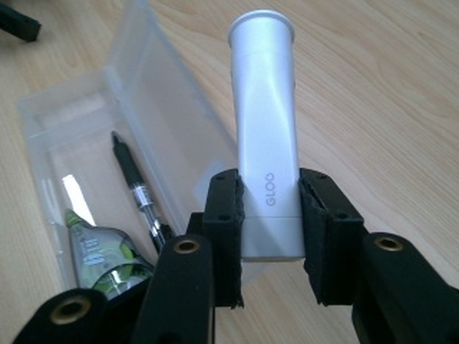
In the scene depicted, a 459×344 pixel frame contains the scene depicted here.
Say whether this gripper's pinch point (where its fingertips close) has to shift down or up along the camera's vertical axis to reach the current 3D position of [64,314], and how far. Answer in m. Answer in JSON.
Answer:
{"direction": "down", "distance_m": 0.019}

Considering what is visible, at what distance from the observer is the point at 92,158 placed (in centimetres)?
24.4

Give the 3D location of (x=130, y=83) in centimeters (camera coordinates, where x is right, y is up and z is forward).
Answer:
(-8.8, 7.8, 27.8)

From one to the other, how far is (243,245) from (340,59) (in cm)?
24.9

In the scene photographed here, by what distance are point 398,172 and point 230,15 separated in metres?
0.222

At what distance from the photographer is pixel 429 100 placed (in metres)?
0.255

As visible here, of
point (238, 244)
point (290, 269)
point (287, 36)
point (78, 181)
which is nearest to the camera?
point (238, 244)

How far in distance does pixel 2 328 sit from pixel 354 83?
0.308 m

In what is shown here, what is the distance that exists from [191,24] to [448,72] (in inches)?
9.61

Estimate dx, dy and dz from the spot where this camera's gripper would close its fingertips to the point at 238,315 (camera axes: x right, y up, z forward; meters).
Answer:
(-0.008, -0.080, 0.075)

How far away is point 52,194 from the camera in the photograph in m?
0.231

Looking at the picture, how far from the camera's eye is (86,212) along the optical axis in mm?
223

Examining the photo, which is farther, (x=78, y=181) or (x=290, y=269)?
(x=78, y=181)

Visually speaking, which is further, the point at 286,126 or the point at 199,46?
the point at 199,46

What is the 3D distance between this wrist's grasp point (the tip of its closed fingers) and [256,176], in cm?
1.8

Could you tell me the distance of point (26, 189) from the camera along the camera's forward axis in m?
0.233

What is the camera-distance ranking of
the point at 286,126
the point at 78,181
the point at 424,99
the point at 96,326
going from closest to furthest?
the point at 96,326 → the point at 286,126 → the point at 78,181 → the point at 424,99

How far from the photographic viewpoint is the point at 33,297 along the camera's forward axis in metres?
0.198

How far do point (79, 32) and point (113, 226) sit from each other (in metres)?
0.213

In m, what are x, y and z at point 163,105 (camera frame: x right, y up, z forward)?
(-0.055, 0.056, 0.265)

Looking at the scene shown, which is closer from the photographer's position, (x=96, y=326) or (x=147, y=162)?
(x=96, y=326)

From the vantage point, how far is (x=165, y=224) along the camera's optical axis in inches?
8.31

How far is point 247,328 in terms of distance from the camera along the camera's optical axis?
18.3 cm

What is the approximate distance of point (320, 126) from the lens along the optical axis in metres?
0.248

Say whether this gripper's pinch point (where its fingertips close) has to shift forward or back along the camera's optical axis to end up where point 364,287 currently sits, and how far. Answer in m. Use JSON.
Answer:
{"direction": "back", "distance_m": 0.043}

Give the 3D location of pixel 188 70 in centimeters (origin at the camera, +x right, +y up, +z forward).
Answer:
(-3.6, 9.1, 28.2)

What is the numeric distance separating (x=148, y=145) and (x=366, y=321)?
0.687 feet
